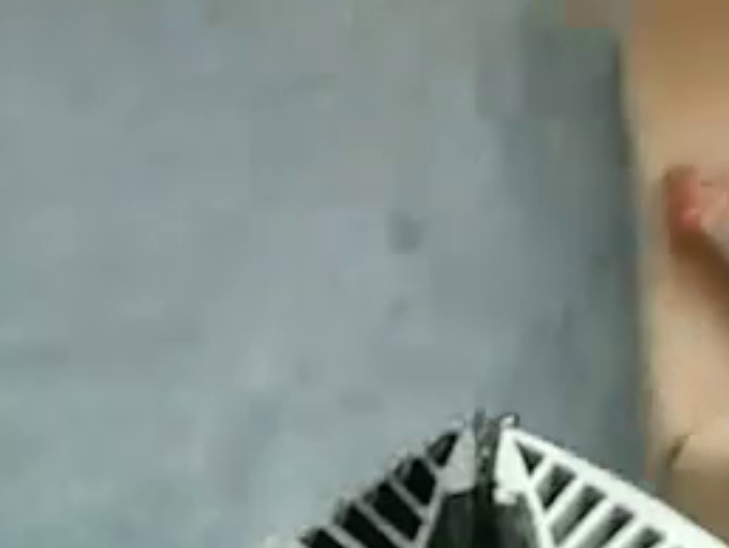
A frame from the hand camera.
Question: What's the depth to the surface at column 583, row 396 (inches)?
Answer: Around 10.2in

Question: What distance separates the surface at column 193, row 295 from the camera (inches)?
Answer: Around 11.5in

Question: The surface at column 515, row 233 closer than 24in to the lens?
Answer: Yes

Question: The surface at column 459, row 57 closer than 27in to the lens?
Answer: Yes

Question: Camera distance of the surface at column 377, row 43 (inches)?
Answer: Around 12.8in

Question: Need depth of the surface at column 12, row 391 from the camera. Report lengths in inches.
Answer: Around 11.3in

